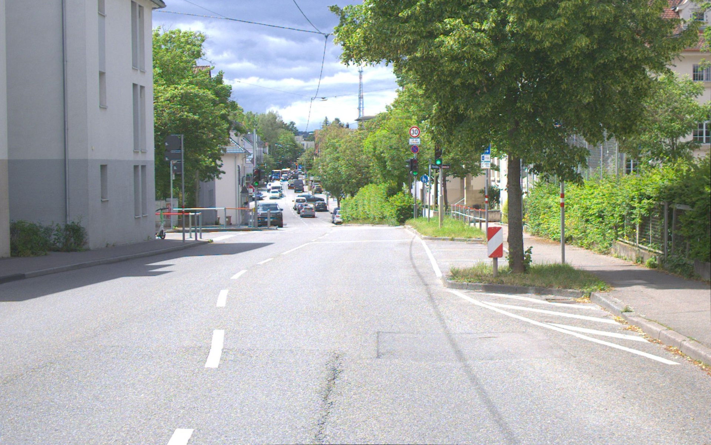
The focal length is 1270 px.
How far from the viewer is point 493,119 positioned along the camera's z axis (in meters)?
21.6

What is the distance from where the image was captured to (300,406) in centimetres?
934

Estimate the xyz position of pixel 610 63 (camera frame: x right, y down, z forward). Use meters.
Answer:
(4.08, -2.43, 20.12)

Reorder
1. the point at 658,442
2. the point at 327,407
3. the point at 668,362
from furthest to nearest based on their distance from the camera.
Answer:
1. the point at 668,362
2. the point at 327,407
3. the point at 658,442

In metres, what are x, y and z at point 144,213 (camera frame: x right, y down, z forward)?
(-7.18, -0.15, 43.65)

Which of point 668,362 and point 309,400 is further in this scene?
point 668,362

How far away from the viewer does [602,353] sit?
12464 millimetres

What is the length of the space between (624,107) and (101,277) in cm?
1027

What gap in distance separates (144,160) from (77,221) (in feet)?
21.5

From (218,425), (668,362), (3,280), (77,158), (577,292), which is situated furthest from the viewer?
(77,158)

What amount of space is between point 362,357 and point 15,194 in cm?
2091

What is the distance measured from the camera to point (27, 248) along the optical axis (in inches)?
1260

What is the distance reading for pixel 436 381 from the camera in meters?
10.8

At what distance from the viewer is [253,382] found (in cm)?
1054

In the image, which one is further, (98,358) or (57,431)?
(98,358)

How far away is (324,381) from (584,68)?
1142 centimetres

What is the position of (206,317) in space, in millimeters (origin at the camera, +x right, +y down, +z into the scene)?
(-1834, 1224, 15799)

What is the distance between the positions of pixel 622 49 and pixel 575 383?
419 inches

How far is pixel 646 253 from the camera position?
25.4 meters

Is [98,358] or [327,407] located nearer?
[327,407]

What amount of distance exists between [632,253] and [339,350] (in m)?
15.7

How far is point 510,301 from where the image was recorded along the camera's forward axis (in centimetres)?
1864

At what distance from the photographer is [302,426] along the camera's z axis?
855cm
